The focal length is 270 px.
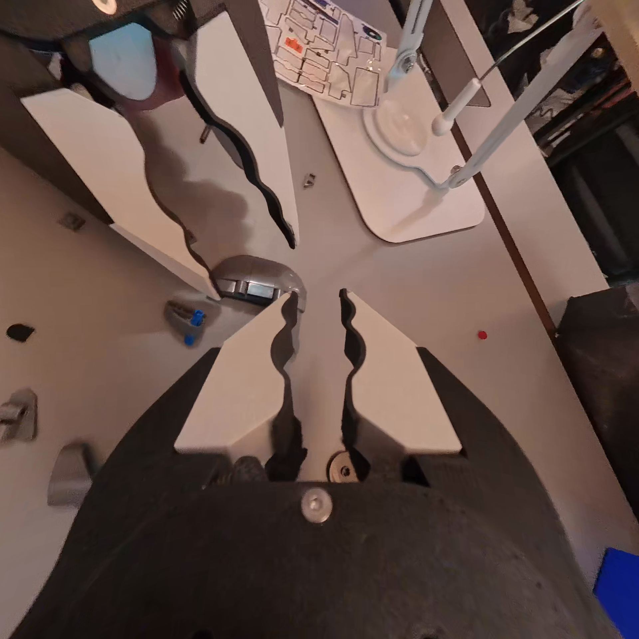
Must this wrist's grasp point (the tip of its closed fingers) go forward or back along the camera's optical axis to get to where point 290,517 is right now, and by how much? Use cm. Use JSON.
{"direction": "back", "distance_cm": 10.5}

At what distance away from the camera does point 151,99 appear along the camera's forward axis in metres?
0.130

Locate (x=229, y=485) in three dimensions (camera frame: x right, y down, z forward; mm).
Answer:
(-17, 32, 52)

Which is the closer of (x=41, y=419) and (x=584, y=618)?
(x=584, y=618)

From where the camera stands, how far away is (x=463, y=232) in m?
0.284

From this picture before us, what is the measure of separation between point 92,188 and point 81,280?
2.86 inches

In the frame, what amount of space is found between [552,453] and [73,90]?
39.9 cm

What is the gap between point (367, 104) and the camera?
0.824 ft

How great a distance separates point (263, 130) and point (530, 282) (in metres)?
0.325

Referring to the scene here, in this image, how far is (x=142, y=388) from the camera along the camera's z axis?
0.148 m

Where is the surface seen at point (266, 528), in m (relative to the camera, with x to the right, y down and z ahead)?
(-0.009, 0.036, 0.046)

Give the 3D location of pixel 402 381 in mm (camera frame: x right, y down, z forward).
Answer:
(25, 19, 81)

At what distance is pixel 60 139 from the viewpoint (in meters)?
0.091

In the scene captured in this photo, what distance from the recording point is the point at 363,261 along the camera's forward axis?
0.226m

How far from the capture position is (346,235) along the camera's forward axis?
0.743ft

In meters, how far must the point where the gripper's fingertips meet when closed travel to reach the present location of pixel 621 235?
1.200

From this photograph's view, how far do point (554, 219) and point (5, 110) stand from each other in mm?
500

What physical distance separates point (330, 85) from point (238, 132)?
19.7cm

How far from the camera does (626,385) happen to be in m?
0.257

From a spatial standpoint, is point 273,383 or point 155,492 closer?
point 155,492

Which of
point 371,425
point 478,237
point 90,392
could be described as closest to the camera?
point 371,425

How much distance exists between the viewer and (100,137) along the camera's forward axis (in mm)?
96

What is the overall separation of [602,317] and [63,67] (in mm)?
422

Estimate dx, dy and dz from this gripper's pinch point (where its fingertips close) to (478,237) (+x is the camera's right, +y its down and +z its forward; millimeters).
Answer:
(172, -75, 138)

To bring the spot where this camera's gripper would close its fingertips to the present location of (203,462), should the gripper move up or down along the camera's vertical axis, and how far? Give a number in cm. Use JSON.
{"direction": "down", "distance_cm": 4.7}

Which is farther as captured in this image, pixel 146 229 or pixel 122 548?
pixel 146 229

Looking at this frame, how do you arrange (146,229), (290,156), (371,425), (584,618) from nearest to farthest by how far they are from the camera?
(584,618) → (371,425) → (146,229) → (290,156)
